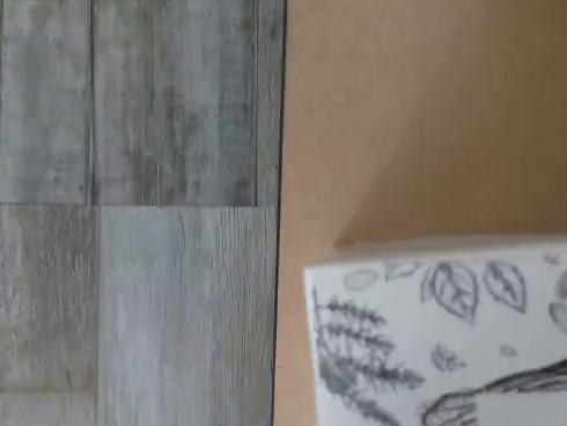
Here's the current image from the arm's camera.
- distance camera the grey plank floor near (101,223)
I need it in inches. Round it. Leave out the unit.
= 15
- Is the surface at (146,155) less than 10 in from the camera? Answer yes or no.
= no
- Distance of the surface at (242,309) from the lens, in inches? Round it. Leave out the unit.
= 14
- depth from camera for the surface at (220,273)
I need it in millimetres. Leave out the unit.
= 367
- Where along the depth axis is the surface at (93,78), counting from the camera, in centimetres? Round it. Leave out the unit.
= 37
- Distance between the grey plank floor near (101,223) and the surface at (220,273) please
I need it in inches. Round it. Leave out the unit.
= 3
